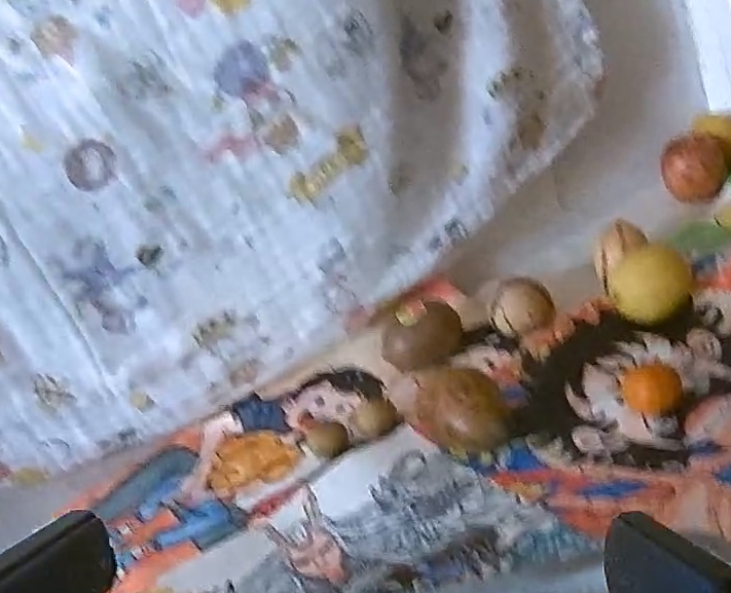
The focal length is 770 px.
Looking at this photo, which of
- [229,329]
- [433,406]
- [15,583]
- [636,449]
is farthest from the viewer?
[229,329]

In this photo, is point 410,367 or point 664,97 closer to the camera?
point 410,367

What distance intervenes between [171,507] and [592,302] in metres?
0.358

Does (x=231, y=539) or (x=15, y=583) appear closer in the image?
(x=15, y=583)

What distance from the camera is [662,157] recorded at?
683mm

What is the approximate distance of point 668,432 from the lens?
432 millimetres

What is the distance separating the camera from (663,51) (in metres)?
0.713

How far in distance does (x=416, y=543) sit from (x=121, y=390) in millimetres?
252

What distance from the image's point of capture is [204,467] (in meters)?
0.566

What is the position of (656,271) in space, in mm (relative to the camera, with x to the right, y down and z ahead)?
(206, -19, 519)

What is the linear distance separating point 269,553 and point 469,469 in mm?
134

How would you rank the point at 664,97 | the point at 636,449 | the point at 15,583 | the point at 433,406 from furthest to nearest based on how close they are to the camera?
the point at 664,97 → the point at 433,406 → the point at 636,449 → the point at 15,583

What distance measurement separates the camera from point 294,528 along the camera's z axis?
471mm

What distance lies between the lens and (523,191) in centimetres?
68.1

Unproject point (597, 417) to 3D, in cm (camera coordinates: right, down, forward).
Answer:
(14.7, 7.6, 46.9)

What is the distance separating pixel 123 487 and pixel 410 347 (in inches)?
9.80

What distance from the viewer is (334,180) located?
571mm

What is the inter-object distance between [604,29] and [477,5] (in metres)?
0.161

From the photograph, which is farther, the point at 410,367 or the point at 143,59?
the point at 410,367

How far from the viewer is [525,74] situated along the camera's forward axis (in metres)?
0.619

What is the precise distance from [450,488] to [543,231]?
0.321 m

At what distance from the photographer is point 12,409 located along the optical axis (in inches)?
20.65

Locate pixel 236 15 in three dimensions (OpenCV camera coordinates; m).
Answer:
(-0.089, -0.198, 0.512)
